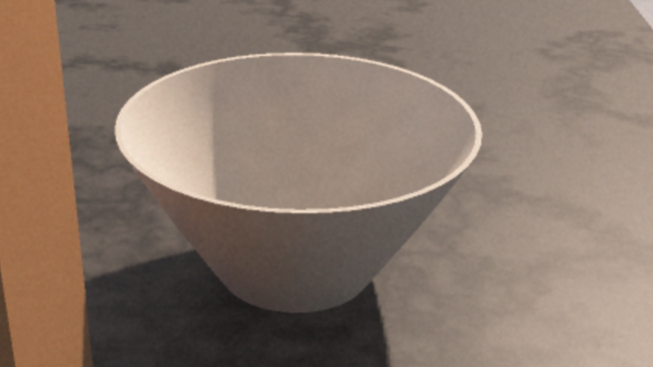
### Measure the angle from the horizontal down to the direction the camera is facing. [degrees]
About 29°

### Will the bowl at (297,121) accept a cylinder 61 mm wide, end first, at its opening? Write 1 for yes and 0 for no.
1

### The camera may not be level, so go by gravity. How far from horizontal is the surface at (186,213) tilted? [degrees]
About 62°

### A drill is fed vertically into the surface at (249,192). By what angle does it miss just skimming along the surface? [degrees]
About 31°

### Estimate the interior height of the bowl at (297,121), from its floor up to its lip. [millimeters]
About 48 mm

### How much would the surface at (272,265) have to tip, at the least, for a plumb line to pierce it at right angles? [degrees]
About 60°

